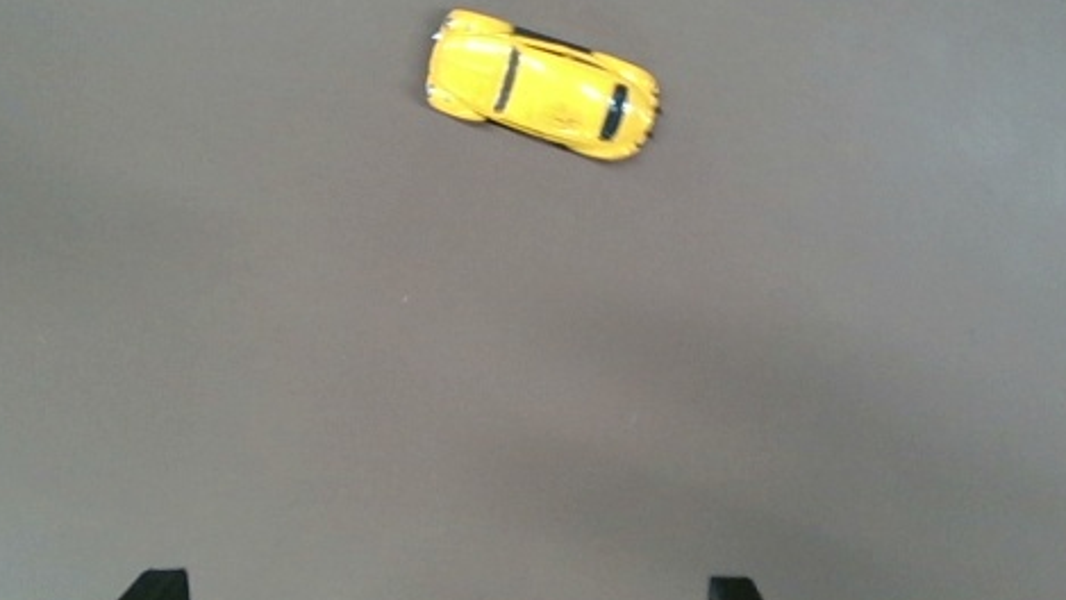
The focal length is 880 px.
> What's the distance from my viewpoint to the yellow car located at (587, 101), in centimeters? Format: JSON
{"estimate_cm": 38.4}
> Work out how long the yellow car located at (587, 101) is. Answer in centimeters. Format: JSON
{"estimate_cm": 10.5}
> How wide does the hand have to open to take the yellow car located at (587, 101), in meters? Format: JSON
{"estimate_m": 0.045}
